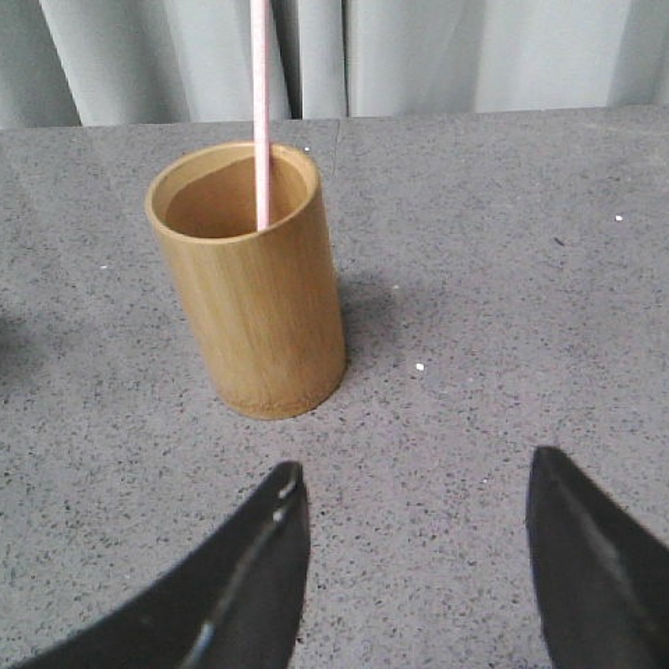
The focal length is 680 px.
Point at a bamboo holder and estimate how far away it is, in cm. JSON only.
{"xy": [257, 291], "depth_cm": 31.1}
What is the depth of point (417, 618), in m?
0.305
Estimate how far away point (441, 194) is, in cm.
53.6
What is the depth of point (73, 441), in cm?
37.7
